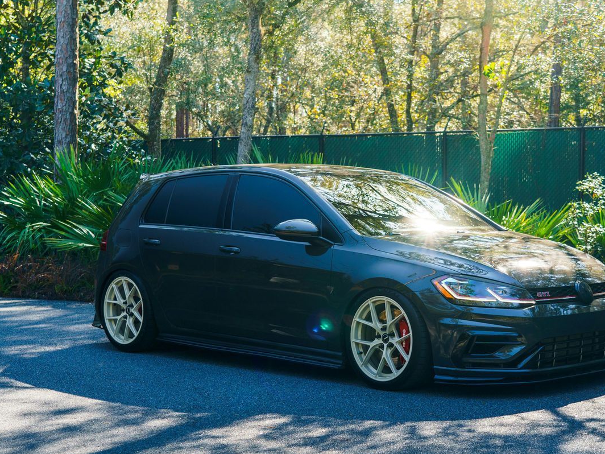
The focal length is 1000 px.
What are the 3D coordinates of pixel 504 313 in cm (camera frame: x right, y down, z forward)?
(132, 56, 645)

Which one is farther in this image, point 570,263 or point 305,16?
point 305,16

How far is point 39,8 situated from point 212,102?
69.7 feet

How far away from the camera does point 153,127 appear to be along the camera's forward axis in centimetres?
3198

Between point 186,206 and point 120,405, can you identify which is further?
point 186,206

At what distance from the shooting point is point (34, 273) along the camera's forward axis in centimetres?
1366

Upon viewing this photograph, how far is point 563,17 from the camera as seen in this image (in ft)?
42.2

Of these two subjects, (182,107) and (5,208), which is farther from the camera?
(182,107)

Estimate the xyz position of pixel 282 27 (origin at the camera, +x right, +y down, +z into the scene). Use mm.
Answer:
(-531, -5453, 27210)

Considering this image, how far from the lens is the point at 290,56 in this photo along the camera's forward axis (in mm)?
33118

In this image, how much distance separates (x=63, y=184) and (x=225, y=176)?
295 inches

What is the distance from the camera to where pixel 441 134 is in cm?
1835

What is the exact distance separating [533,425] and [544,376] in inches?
29.3

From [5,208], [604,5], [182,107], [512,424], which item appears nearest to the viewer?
[512,424]

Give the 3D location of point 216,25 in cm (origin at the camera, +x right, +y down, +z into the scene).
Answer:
(-234, -551, 2748)

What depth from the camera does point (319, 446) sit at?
5.52 metres

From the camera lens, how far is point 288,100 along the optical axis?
39662 millimetres

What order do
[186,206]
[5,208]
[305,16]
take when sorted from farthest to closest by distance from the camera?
[305,16]
[5,208]
[186,206]

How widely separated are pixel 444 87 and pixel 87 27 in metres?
17.4

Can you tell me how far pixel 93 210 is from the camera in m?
14.1

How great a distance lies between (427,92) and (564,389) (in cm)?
2748

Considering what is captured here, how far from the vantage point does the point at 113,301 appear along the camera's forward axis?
8901mm

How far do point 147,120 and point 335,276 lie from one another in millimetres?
33025
